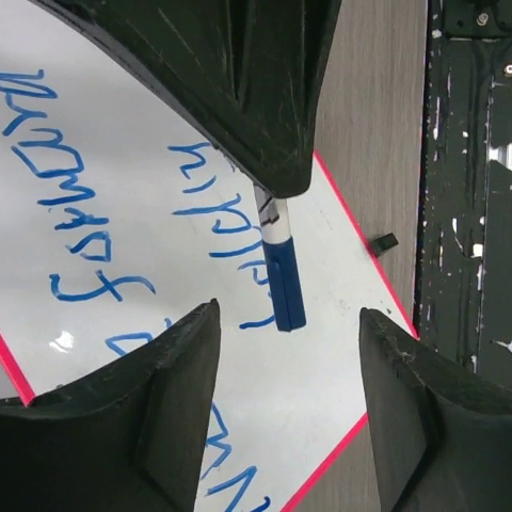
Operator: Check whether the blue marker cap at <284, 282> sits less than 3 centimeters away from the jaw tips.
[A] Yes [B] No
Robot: A
